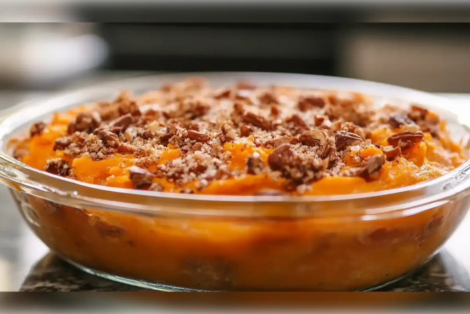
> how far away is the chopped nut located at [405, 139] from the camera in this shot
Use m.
0.377 m
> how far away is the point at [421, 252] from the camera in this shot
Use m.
0.353 m
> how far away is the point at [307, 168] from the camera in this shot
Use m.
0.340 m
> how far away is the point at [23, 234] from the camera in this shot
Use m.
0.408 m
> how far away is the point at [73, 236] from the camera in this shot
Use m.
0.355 m
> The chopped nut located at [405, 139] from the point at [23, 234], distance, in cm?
19.7 cm
